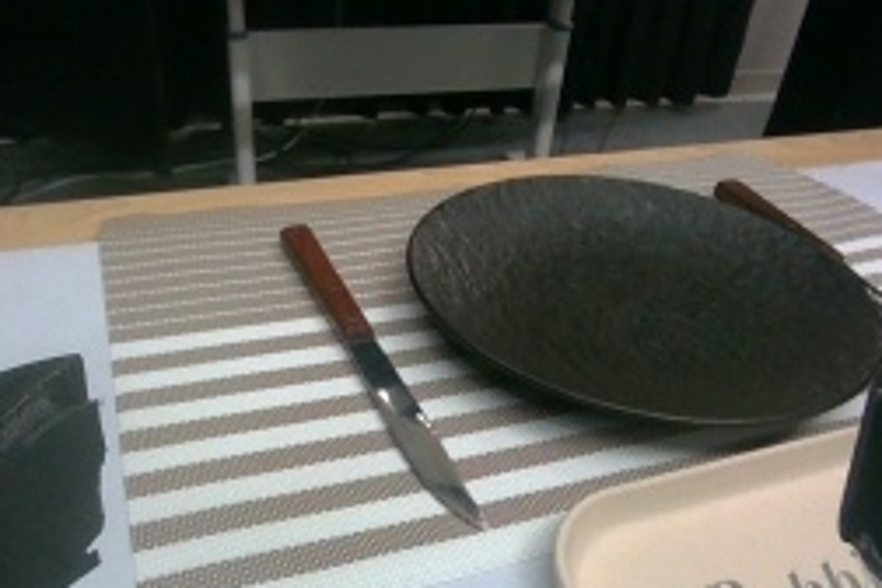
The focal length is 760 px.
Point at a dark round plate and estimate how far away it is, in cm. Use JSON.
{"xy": [617, 288], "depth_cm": 36.1}
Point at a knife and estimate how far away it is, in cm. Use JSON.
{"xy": [407, 421], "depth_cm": 28.6}
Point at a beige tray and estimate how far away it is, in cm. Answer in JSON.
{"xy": [705, 558], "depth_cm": 24.0}
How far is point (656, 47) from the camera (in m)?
2.468
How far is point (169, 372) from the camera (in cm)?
30.5
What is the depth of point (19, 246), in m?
0.411
